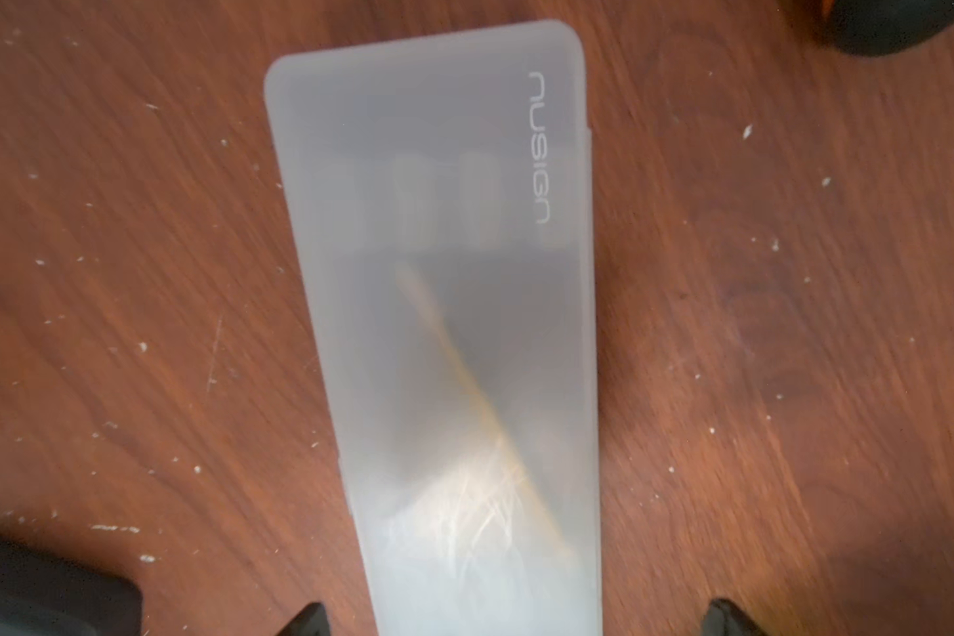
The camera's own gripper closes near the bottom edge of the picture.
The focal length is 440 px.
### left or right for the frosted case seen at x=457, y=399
Should be left.

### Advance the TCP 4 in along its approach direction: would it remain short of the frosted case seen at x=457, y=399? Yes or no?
No

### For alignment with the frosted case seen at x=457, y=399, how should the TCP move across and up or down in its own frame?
Move 0.7 in to the left and 1.2 in up.

